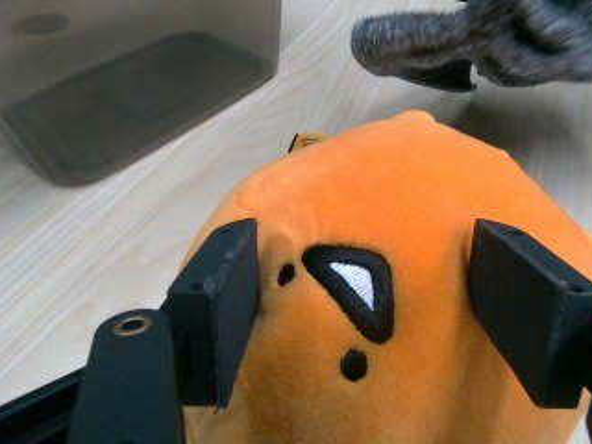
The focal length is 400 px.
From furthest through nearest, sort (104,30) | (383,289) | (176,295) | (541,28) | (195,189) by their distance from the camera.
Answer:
(195,189)
(104,30)
(541,28)
(383,289)
(176,295)

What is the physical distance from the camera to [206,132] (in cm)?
28.5

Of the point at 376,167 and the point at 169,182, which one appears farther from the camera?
the point at 169,182

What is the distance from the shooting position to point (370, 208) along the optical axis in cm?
9.7

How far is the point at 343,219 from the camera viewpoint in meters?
0.097

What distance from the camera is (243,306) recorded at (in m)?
0.083

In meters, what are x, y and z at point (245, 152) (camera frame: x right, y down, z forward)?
(-0.033, -0.046, 0.270)

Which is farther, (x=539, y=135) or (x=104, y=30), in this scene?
(x=539, y=135)

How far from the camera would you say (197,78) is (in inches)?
10.53

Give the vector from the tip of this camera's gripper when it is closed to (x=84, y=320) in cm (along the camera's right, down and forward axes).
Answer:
(-11.8, 4.0, 8.3)

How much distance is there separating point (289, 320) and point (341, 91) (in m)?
0.260

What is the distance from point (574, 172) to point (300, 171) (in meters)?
0.238

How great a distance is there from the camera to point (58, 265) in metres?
0.215

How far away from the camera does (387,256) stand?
93mm

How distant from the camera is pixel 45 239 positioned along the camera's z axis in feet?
0.741

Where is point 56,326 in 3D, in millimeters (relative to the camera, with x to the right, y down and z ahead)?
(-110, 48, 192)

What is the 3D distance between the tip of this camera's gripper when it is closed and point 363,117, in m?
0.204

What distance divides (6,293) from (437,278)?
8.19 inches

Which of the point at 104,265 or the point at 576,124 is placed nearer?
the point at 104,265

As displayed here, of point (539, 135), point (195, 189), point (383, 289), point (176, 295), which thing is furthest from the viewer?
point (539, 135)

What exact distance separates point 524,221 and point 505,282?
3.3 cm

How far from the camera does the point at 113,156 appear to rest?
0.254 metres

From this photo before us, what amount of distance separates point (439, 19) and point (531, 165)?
0.135 metres

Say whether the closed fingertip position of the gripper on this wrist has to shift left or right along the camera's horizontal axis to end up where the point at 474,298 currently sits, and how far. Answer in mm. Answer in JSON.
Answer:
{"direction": "right", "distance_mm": 22}

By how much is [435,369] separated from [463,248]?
0.029 meters

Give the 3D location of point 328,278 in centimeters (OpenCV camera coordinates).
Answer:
(0.8, 1.3, 9.3)

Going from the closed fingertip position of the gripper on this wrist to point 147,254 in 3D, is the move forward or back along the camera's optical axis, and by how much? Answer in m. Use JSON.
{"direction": "forward", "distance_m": 0.107}
